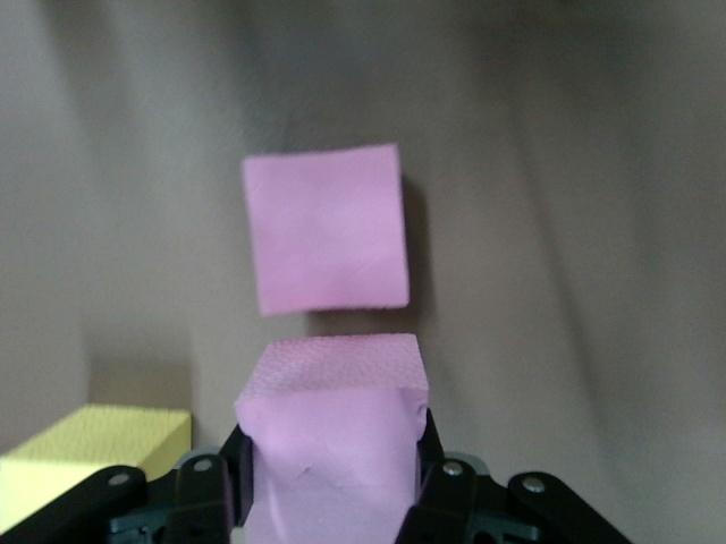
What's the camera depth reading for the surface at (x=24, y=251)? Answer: Looks like 9.2in.
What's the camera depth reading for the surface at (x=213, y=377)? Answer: Looks like 9.4in.
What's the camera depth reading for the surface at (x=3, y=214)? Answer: Looks like 9.1in.
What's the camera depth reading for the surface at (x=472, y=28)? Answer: Looks like 8.5in.
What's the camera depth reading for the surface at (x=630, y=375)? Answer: Looks like 9.3in.
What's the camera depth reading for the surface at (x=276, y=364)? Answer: Looks like 6.1in.
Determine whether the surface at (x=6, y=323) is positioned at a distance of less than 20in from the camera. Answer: yes
